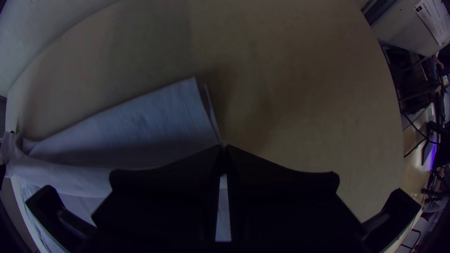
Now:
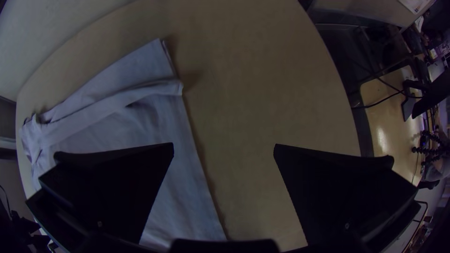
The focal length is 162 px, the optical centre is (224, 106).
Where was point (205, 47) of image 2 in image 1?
[281, 109]
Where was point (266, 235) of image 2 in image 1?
out of view
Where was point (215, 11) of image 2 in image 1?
[292, 34]
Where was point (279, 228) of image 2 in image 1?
out of view
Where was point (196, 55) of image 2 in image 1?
[266, 126]
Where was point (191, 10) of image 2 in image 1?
[250, 22]
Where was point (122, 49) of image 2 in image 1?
[117, 80]
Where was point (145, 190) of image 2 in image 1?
on the gripper
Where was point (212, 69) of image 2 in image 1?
[291, 156]
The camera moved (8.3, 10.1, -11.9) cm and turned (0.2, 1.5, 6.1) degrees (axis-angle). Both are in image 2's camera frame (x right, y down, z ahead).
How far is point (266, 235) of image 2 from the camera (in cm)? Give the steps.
In image 1: out of view, so can't triangulate
Depth by eye ≈ 20.2 cm
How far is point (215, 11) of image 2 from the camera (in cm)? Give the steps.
In image 1: (292, 34)
Lens distortion: too large to triangulate
Depth by eye ≈ 28.4 cm
